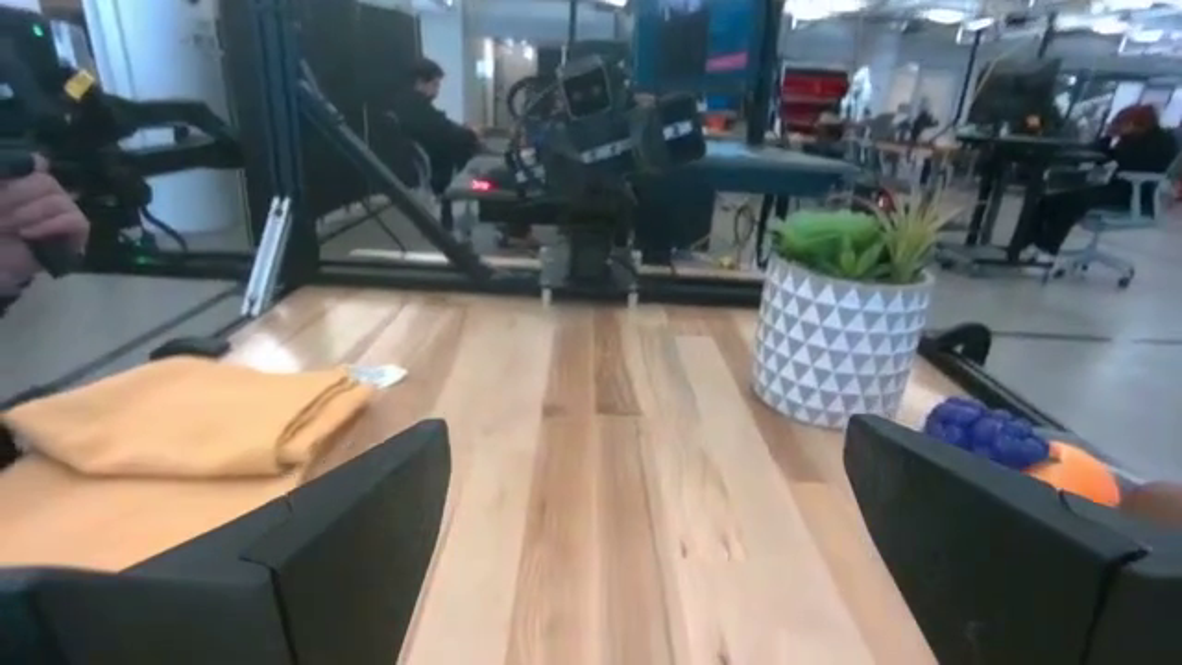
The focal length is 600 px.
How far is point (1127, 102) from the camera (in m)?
3.96
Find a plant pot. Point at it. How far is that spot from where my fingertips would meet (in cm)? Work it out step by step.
Where the fingertips would meet: pixel (651, 439), depth ≈ 10.9 cm
Plant pot: pixel (839, 331), depth ≈ 45.7 cm
Forward = object depth − fingertip depth = 45.7 − 10.9 = 34.8 cm
Right of the fingertips ≈ 17.7 cm
Down from the fingertips ≈ -2.3 cm
Total distance = √(forward² + right² + down²) = √(34.8² + 17.7² + (-2.3)²) = 39.1 cm
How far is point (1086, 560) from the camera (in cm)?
6.0
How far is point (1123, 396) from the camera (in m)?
2.62
